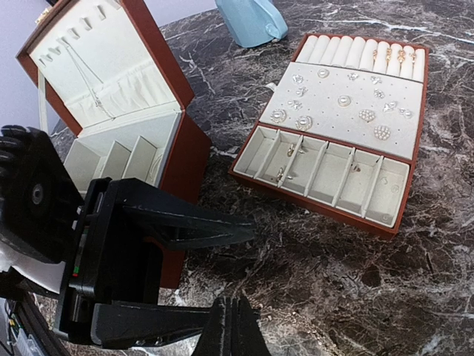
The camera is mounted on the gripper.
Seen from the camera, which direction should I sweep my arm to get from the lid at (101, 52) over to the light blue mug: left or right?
right
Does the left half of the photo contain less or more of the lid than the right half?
more
